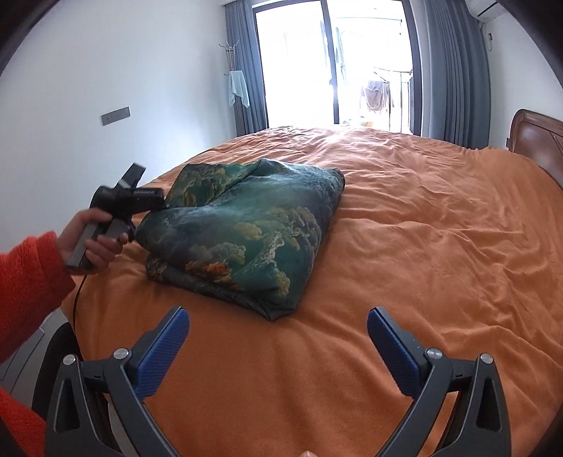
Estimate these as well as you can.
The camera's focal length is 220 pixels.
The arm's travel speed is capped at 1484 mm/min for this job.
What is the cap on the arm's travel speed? The arm's travel speed is capped at 1484 mm/min.
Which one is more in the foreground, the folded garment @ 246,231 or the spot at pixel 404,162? the folded garment @ 246,231
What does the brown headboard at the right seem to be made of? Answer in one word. Wood
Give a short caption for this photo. Folding a green patterned garment
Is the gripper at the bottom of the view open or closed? The gripper is open.
